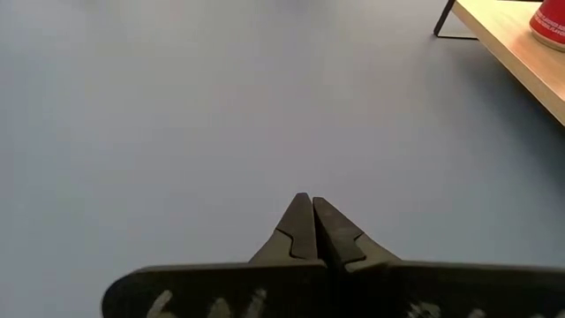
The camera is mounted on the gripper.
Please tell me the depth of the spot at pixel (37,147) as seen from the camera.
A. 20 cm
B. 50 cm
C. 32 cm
A
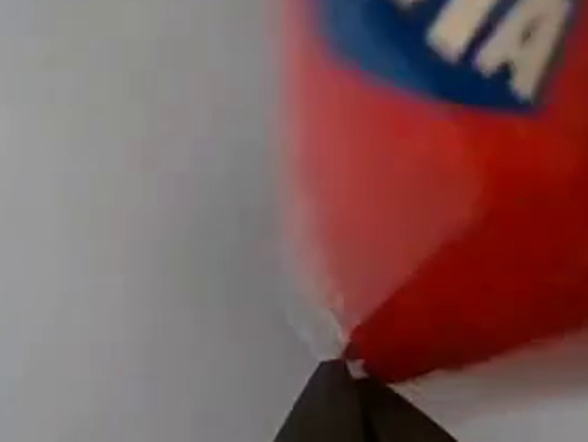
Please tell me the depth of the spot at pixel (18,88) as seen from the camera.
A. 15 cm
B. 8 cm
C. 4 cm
A
